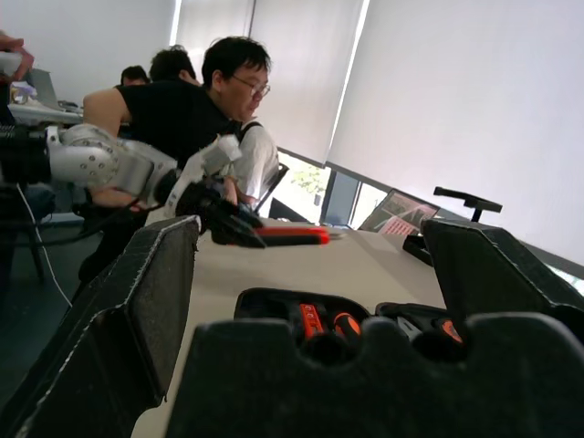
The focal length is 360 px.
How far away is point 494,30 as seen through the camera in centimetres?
101.8

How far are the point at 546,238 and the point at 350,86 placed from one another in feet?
3.496

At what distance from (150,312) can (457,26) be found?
4.412 feet

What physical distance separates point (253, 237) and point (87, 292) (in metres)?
0.319

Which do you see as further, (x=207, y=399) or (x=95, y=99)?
(x=95, y=99)

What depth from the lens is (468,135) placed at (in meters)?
1.058

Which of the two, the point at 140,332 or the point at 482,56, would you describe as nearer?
the point at 140,332

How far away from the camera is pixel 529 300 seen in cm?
6.1

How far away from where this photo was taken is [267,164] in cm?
148.0

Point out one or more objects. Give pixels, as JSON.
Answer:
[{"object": "black shirt", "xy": [183, 128]}]

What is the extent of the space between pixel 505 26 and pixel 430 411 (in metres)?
1.235

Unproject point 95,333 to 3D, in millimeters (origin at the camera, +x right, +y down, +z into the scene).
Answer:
(-30, 18, 55)

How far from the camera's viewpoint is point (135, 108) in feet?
2.998

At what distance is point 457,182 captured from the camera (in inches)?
42.14

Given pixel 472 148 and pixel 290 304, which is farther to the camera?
pixel 472 148

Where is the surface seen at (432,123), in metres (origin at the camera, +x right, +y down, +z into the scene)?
(0.468, -0.302, 1.187)

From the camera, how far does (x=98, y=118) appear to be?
85.7 centimetres

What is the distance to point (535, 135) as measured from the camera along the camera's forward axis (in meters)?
0.895
